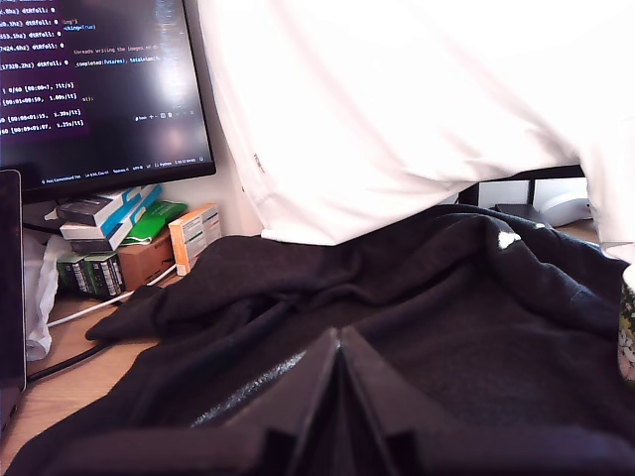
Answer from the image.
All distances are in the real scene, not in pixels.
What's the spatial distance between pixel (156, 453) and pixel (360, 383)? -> ~0.051 metres
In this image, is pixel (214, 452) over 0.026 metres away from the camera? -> yes
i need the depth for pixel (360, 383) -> ~0.096 metres
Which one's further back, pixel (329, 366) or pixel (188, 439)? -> pixel (329, 366)
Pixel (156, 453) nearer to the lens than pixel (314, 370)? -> yes
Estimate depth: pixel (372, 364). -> ~0.105 metres
